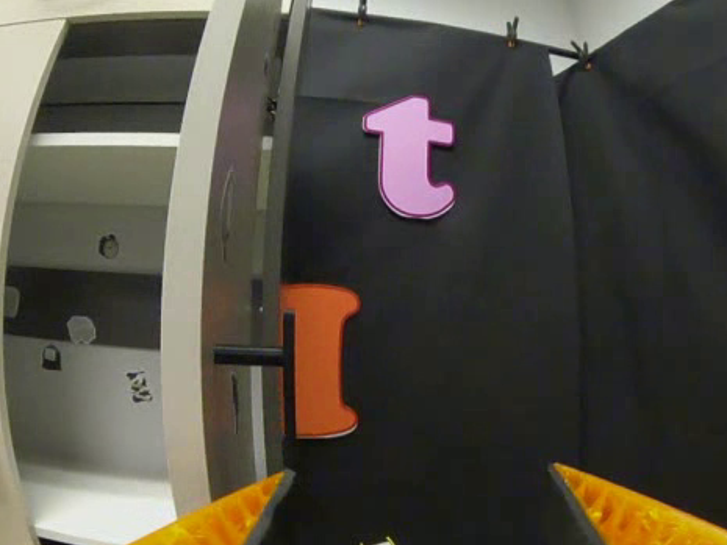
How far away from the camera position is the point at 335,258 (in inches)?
26.16

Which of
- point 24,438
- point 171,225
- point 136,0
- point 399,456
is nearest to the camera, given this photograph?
point 171,225

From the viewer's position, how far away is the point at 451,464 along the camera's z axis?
2.177 ft

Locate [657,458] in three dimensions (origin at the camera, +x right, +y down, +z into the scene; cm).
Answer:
(41.9, 31.9, 59.6)

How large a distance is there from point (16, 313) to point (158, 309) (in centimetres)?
17.4

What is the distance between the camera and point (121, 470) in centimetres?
45.9

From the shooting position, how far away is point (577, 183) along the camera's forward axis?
0.835 meters

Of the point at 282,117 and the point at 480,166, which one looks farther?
the point at 480,166

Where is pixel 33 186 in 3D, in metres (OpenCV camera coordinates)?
(-0.329, -0.089, 0.412)

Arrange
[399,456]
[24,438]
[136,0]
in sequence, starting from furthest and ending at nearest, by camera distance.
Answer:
[399,456]
[24,438]
[136,0]

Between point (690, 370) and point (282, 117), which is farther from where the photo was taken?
point (690, 370)

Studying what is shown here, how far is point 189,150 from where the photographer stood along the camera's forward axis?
12.1cm

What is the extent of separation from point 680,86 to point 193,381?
785 millimetres

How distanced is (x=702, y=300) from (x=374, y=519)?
1.850 feet

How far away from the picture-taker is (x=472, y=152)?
757 millimetres

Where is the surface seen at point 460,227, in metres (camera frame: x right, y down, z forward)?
(0.143, -0.076, 0.728)

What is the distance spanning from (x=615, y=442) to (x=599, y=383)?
0.116 meters

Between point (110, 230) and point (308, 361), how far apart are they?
295 millimetres

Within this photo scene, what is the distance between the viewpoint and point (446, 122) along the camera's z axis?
749mm

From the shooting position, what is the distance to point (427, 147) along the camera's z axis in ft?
2.388

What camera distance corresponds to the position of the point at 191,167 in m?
0.121

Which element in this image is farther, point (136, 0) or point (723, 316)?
point (723, 316)

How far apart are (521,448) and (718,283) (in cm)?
40.1
